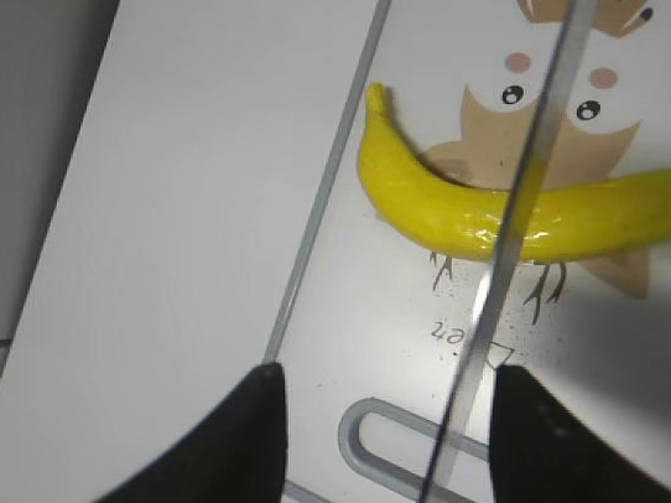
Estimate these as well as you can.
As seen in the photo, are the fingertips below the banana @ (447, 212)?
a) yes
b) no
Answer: a)
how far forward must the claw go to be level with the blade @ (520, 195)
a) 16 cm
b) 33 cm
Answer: a)
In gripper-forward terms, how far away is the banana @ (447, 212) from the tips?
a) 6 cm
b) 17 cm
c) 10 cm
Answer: b)
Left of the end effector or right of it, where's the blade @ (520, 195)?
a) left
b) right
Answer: b)
